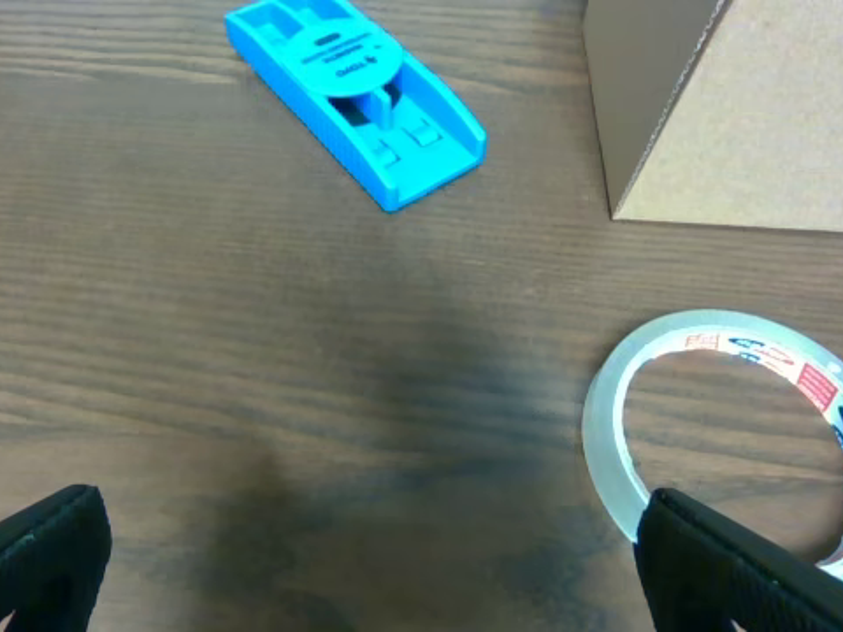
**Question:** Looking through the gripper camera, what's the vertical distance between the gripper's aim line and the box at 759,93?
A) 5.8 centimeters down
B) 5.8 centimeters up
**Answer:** B) 5.8 centimeters up

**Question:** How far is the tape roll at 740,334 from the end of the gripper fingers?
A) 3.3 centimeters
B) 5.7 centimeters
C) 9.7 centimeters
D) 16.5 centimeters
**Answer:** D) 16.5 centimeters

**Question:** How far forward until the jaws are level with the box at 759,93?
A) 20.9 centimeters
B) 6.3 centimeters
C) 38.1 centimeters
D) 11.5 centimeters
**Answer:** D) 11.5 centimeters

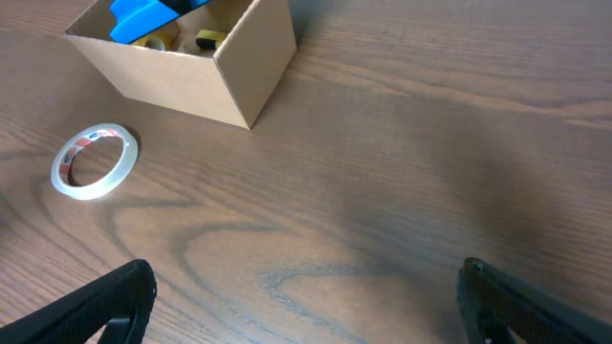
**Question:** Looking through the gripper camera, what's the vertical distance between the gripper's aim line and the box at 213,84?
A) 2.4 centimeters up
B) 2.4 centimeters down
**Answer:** A) 2.4 centimeters up

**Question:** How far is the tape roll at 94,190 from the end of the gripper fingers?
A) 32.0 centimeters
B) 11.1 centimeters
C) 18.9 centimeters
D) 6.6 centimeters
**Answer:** A) 32.0 centimeters

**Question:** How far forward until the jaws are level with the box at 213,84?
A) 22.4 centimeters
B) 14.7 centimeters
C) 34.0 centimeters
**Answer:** A) 22.4 centimeters

